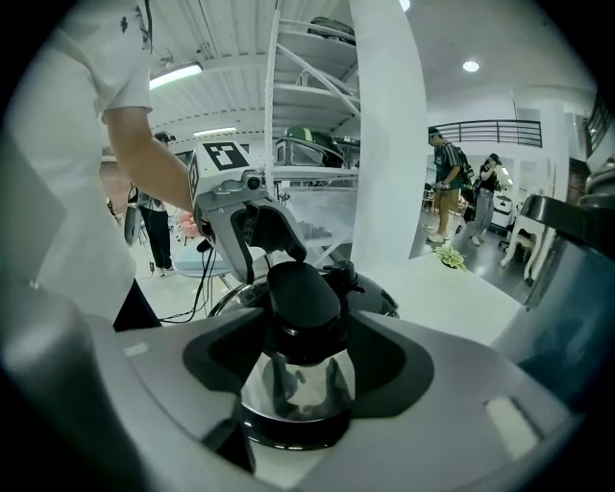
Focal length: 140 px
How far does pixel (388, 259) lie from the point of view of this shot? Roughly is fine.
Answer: 689 millimetres.
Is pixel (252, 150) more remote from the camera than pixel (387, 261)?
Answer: Yes.
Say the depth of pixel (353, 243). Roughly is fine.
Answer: 809 millimetres.
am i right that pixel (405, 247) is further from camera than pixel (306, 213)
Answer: No.
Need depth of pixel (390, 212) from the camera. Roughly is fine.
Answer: 589 millimetres.
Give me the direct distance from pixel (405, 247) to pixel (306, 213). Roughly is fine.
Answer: 583 millimetres.
